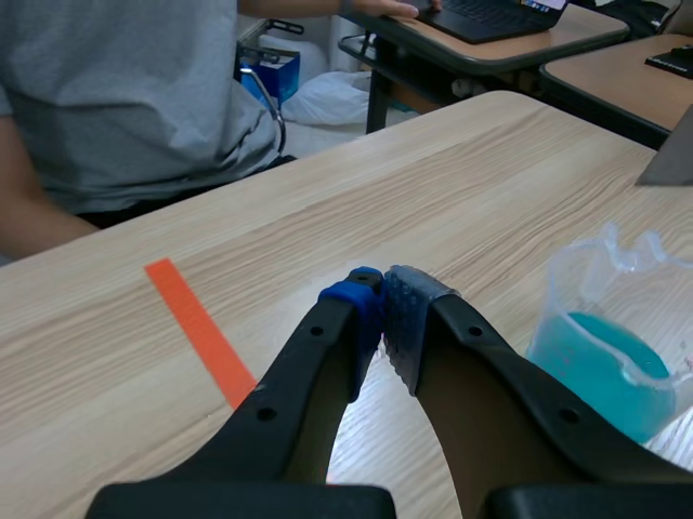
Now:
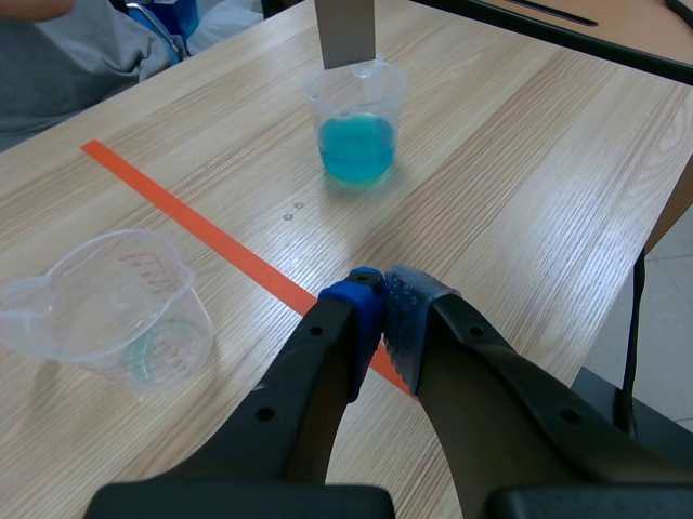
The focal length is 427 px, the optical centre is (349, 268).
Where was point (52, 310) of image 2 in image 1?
out of view
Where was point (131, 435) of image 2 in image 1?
out of view
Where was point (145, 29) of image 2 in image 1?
[255, 99]
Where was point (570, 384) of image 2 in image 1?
out of view
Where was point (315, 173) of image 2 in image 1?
hidden
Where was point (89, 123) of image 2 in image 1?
[168, 229]
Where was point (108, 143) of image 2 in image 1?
[187, 268]
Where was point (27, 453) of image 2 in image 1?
out of view
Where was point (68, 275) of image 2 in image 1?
out of view
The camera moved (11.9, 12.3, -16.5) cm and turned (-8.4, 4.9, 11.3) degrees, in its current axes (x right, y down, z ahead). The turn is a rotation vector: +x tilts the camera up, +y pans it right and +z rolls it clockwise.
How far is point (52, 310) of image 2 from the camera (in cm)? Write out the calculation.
Match in image 1: out of view, so can't triangulate
Depth by eye ≈ 26.4 cm
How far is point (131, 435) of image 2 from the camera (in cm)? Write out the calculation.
Match in image 1: out of view, so can't triangulate
Depth by eye ≈ 28.8 cm
